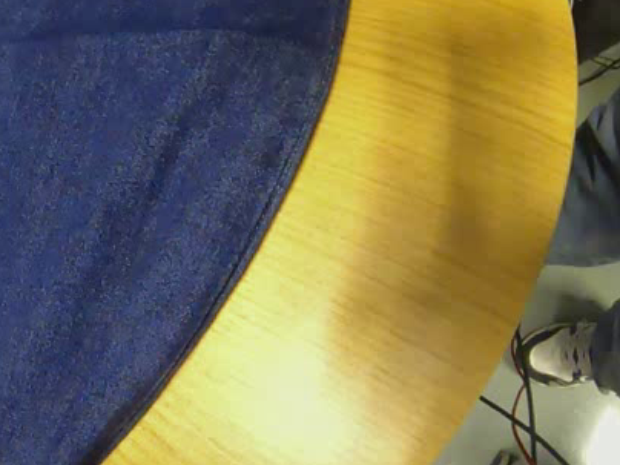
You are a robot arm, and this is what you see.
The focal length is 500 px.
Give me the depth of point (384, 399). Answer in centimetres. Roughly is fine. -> 11
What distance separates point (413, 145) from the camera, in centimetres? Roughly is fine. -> 13
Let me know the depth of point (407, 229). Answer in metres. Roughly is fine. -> 0.12
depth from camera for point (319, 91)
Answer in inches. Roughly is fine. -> 5
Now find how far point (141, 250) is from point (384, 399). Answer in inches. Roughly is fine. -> 3
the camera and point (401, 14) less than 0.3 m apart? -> yes
